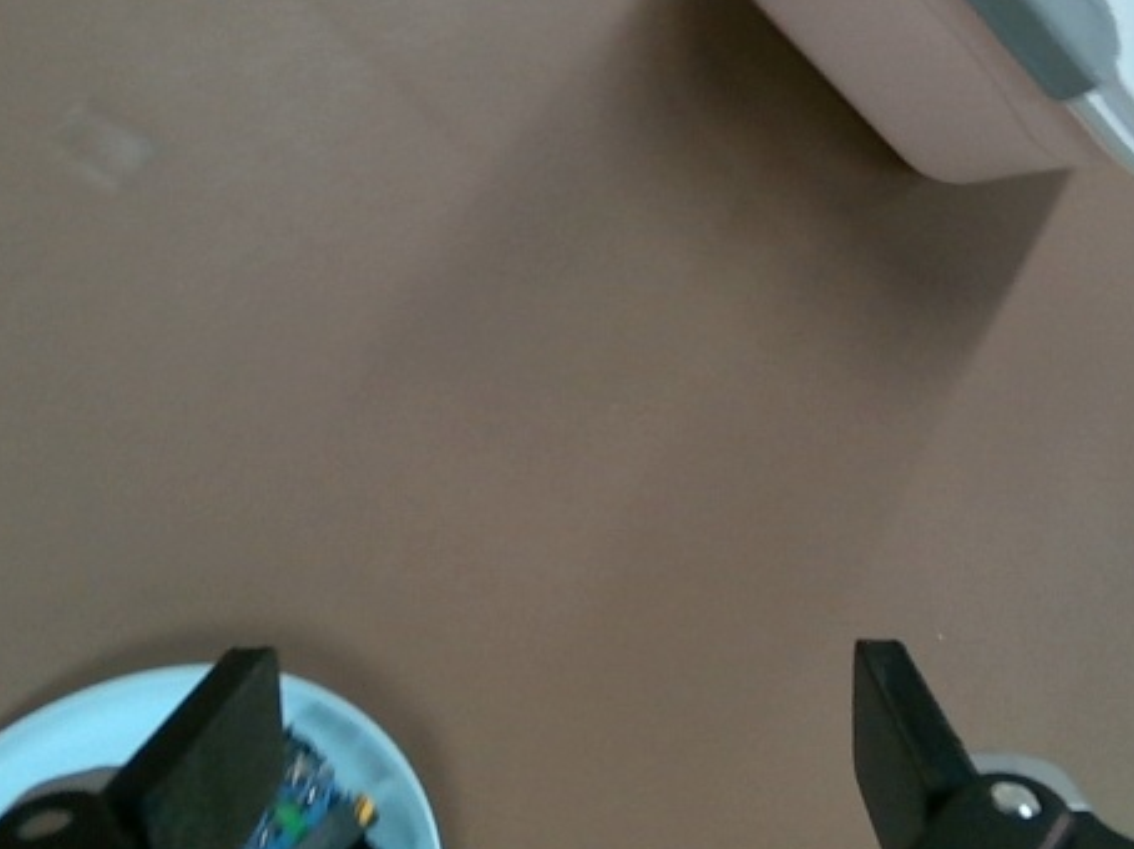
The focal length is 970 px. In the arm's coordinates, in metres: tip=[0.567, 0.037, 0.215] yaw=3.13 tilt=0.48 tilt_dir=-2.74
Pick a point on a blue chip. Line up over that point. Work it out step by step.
Blue chip: at (303, 825)
Where the gripper would land: (353, 516)
Offset right in the picture ≈ -0.021 m
Offset up in the picture ≈ -0.097 m
Picture right, in the arm's axes = (cos(yaw), sin(yaw)) = (cos(3.13), sin(3.13)) = (-1.000, 0.012)
Picture up, in the arm's axes = (-sin(yaw), cos(yaw)) = (-0.012, -1.000)
Move = offset right × picture right + offset up × picture up = -0.021 × (-1.000, 0.012) + (-0.097) × (-0.012, -1.000) = (0.022, 0.097) m
Target = tip + move = (0.567, 0.037) + (0.022, 0.097) = (0.589, 0.134) m
Distance to move = √(0.022² + 0.097²) = 0.099 m
Lined up already (within 0.02 m)? 0.099 ≥ 0.02, so no
